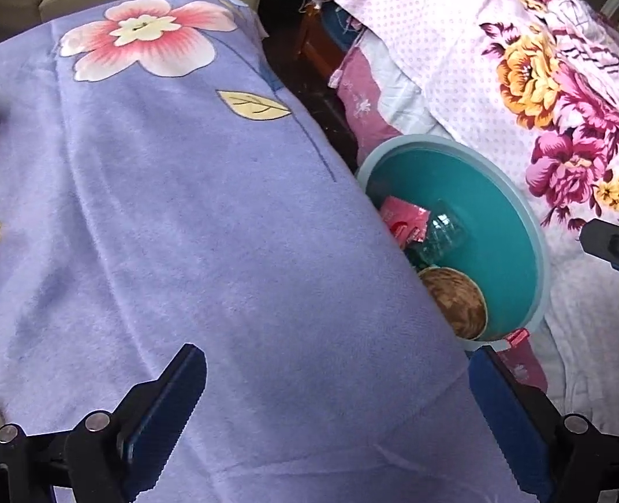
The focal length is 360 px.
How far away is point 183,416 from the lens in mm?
92

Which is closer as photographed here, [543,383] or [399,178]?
[399,178]

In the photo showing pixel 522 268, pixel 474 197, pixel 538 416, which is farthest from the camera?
pixel 474 197

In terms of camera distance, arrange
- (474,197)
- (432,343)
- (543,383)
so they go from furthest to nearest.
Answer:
(543,383), (474,197), (432,343)

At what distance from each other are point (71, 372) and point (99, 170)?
11.7 centimetres

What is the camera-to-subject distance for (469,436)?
0.565 feet

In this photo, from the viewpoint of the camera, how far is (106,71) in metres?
0.212

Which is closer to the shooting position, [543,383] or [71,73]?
[71,73]

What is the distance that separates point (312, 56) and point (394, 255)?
0.742 metres

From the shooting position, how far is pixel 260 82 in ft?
0.811

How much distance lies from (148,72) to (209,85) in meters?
0.050

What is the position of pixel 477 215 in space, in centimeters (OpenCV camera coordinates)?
(21.3, -4.7, 41.3)

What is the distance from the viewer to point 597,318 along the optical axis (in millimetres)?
340

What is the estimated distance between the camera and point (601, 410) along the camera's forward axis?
34.0cm

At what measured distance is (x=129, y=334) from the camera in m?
0.156

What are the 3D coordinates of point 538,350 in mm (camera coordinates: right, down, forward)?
(359, 157, 459)

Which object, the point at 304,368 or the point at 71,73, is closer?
the point at 304,368

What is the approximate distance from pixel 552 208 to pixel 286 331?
36.6 cm

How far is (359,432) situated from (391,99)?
51.0 centimetres

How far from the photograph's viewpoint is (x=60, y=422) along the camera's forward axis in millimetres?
127

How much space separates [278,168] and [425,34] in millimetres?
380

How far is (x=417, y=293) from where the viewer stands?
0.207m

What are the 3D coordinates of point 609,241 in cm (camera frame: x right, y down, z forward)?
(15.0, -0.6, 13.1)
